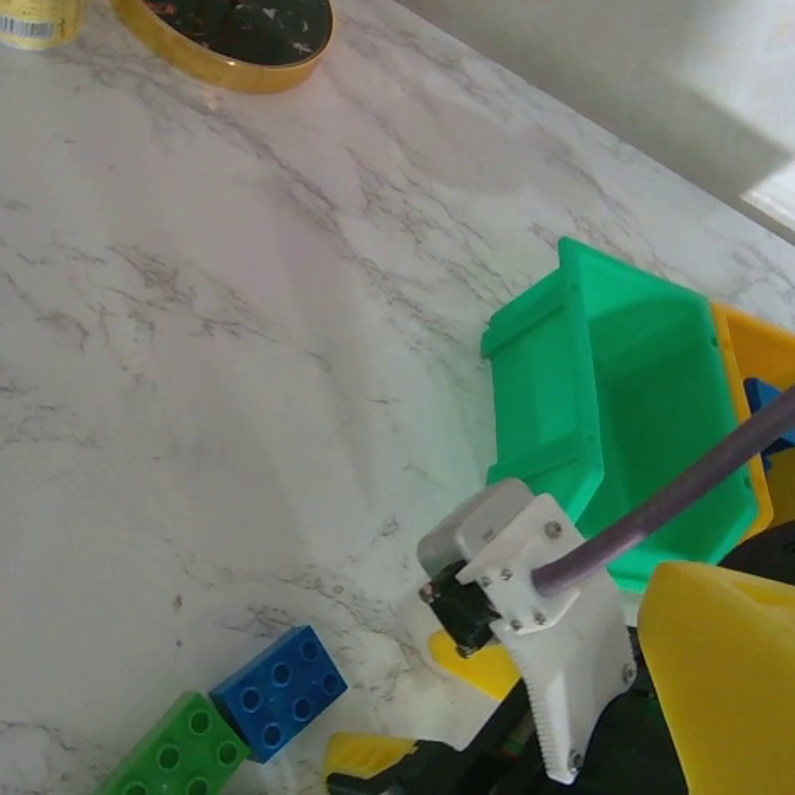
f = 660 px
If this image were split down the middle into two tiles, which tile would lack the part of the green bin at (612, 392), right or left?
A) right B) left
B)
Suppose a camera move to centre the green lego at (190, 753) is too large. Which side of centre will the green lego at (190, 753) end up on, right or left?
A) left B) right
B)
